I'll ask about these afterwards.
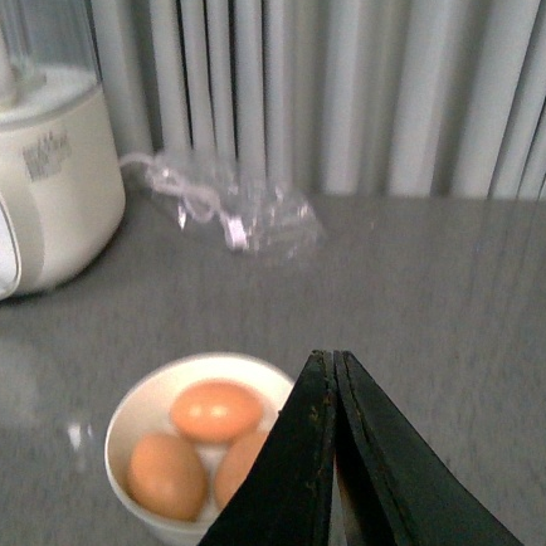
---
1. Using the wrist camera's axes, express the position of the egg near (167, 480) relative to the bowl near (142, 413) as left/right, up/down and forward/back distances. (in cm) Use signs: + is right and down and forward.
2.5, 2.2, -4.2
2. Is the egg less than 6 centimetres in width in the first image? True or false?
true
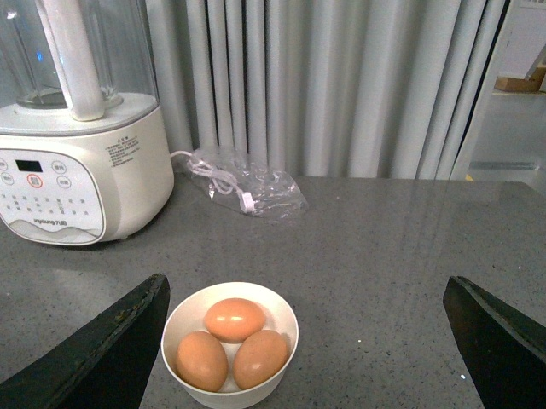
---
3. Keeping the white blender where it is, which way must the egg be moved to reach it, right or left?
left
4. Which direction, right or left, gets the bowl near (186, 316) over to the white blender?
left
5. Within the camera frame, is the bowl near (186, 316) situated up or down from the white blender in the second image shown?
down
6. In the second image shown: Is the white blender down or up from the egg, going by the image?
up
